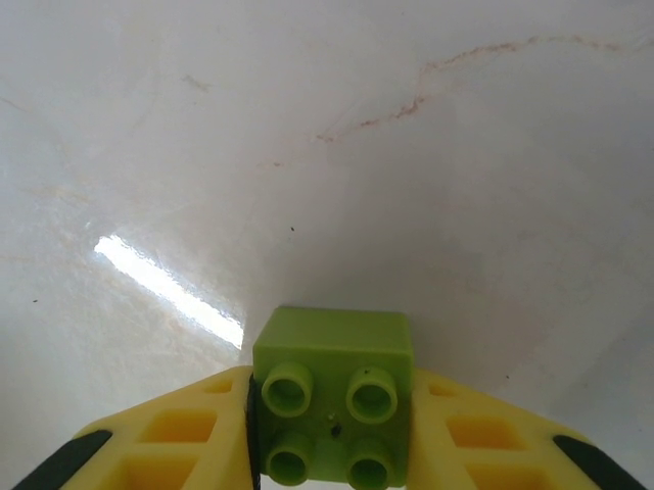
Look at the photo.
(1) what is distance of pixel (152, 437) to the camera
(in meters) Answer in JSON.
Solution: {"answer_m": 0.065}
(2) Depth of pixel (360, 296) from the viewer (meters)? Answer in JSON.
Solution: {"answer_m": 0.093}
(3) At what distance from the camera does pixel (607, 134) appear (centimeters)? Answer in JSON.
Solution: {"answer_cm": 7.8}
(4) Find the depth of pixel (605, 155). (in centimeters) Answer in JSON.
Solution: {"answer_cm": 7.9}
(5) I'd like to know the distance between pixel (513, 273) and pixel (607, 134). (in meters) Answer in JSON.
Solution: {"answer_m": 0.033}
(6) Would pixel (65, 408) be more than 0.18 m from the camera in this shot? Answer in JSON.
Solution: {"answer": false}
